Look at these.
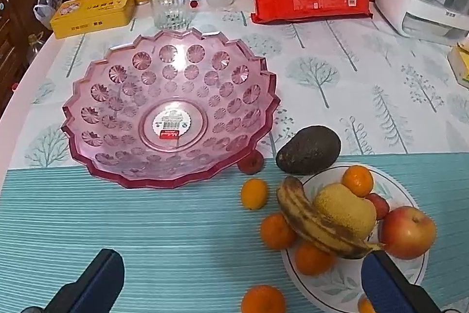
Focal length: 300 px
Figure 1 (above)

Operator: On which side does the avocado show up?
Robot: right
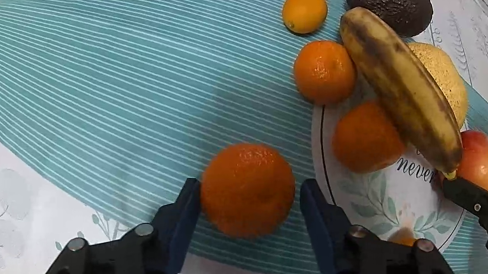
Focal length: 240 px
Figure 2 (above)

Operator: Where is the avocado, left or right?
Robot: right
